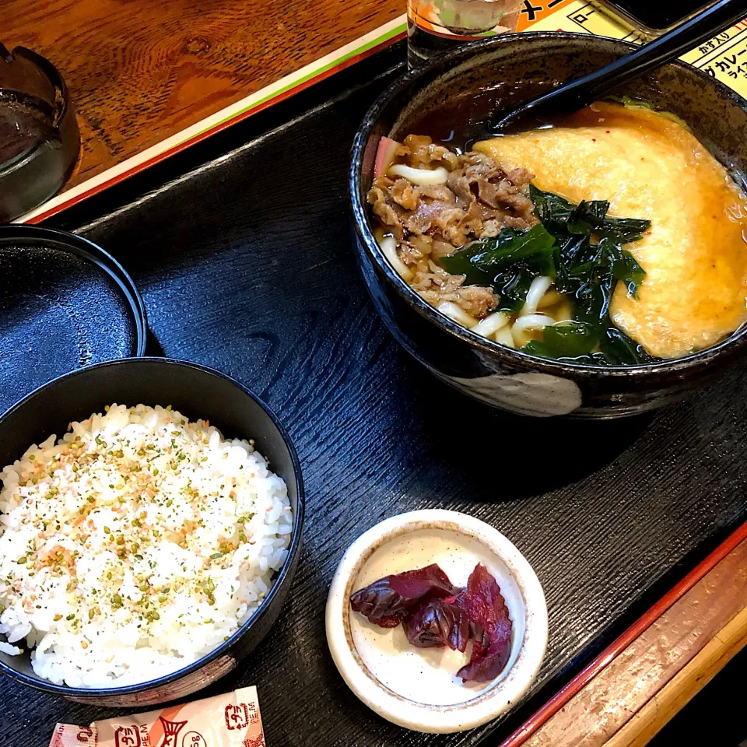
- What is the depth value of the sliced beef at [449, 215]? (Unit: centimeters) A rough figure will do.
- 44 cm.
- distance camera the dark red pickle at [443, 615]
(Unit: centimeters) A rough figure will do.
- That's 40 cm.
- At what distance from the camera does the small white ceramic dish at [433, 669] appear? (Unit: centimeters) A rough figure will do.
- Estimated at 40 cm.
- How far is the point at [466, 241] from where the picture was taken? (Unit: centimeters) A rough figure will do.
- Depth: 45 cm.
- Which one is closer up, the point at [76, 307] or the point at [657, 635]?
- Going with the point at [657, 635].
